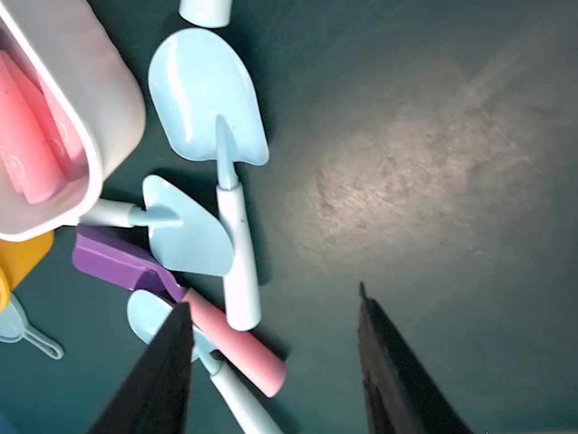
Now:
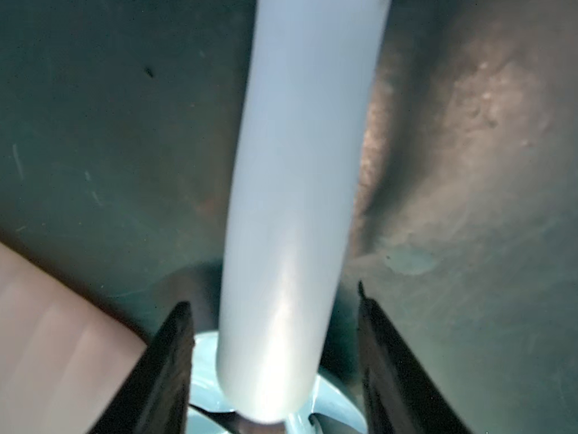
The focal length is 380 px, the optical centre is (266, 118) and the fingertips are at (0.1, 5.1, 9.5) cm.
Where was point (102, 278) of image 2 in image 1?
[128, 29]
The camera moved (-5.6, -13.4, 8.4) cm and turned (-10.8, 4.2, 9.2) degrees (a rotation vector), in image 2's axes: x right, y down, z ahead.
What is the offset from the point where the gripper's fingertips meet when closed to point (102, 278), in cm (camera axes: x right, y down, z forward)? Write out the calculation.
Same point in image 1: (128, 29)
Lens distortion: small
Without the rotation = (128, 29) rotated by (10.8, -4.2, -9.2) degrees = (66, -26)
Shift in y = -26 − 278 = -304 px
Pixels from centre = -26 − 118 = -144 px
Depth = (focal length × move down − pixels from centre × move ahead) / shift = (380 × (-13.4) − (-144) × 8.4) / (-304) = (-5092 − (-1209.6)) / (-304) = -3882.4 / (-304) = 12.8 cm
Right of the camera ≈ -5.6 cm
Down from the camera ≈ 5.1 cm
Offset = (right, down, depth) − fingertips = (-5.6, 5.1, 12.8) − (0.1, 5.1, 9.5) = (-5.7, 0.0, 3.3) cm
Between the fingers? no
